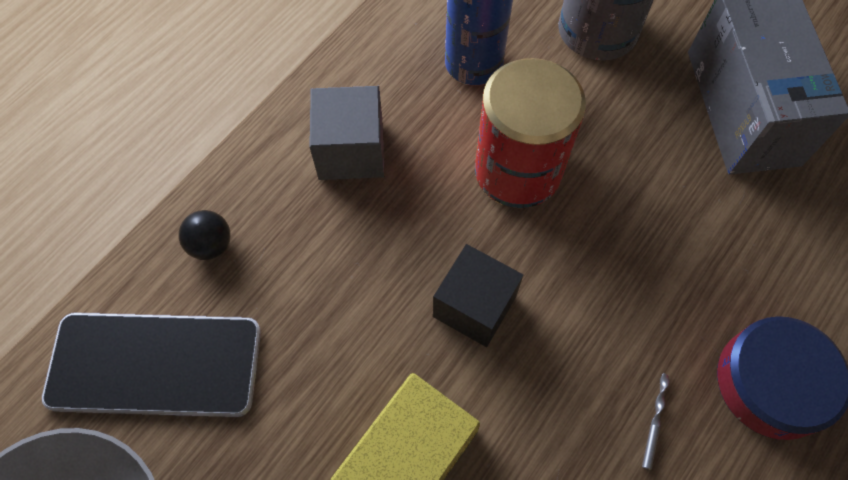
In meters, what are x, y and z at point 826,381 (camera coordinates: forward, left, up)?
(0.521, -0.284, -0.100)

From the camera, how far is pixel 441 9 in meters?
0.701

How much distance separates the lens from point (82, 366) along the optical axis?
1.817 ft

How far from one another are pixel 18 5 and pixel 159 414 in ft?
4.226

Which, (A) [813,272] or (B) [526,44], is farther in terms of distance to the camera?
(B) [526,44]

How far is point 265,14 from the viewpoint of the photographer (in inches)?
58.40

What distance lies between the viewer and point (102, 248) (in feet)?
4.189

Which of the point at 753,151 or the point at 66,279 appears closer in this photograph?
the point at 753,151

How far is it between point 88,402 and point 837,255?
594mm

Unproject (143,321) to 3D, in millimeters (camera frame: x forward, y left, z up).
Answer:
(568, 216, -63)

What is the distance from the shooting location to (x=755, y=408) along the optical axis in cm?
51.5

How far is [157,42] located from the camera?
1456 mm

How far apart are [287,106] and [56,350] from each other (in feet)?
0.901

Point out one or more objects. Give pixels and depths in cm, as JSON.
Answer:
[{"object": "phone", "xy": [153, 365], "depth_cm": 55.4}]

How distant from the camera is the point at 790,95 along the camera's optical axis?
1.849ft

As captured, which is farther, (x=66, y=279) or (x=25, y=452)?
(x=66, y=279)

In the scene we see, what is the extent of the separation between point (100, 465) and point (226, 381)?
0.102 m

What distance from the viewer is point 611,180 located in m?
0.626
